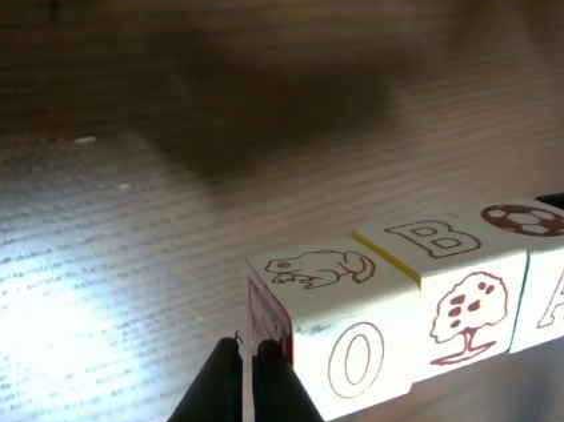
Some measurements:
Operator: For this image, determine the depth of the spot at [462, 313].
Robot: about 3.9 inches
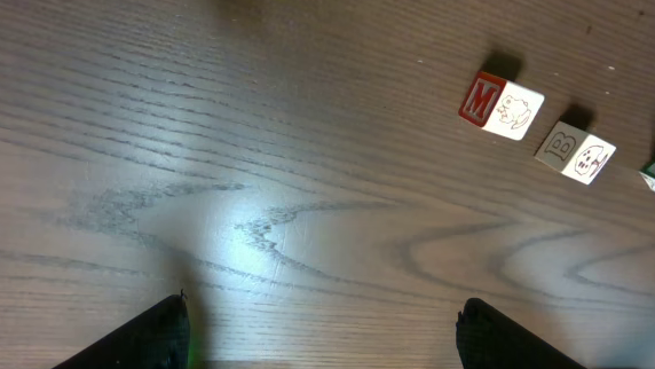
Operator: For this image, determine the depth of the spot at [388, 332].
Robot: about 13.1 inches
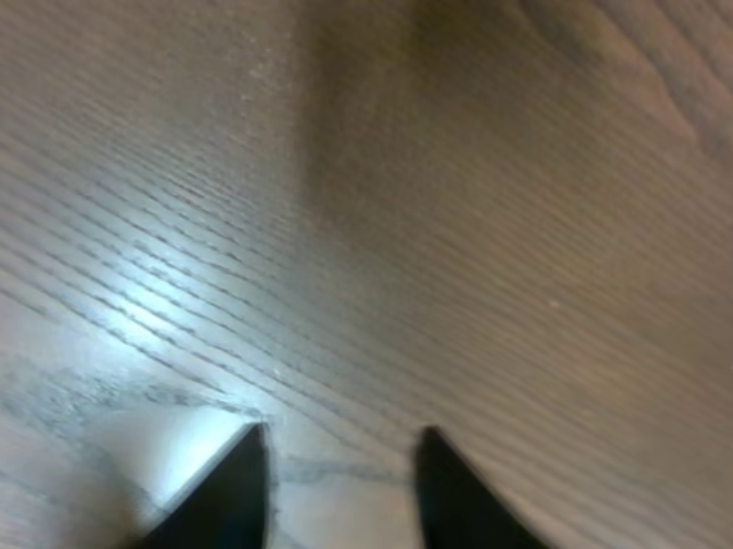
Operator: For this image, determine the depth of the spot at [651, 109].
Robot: about 7.7 inches
